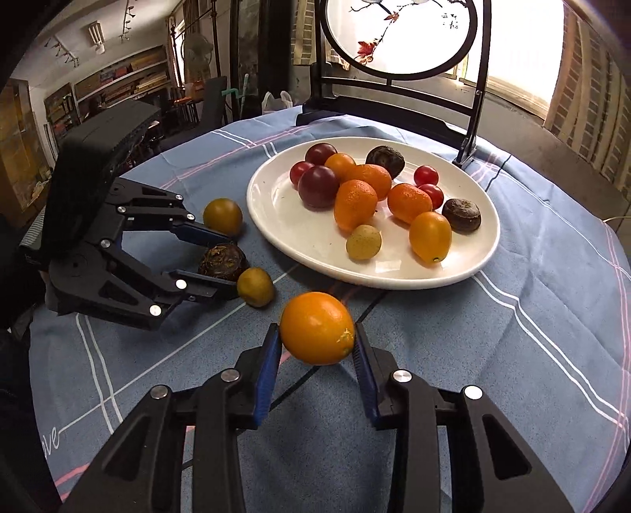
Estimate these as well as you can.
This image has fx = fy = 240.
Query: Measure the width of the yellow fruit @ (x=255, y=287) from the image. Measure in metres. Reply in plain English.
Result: The yellow fruit @ (x=255, y=287): about 0.03 meters.
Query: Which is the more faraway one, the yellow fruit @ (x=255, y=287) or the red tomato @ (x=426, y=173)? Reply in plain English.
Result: The red tomato is further.
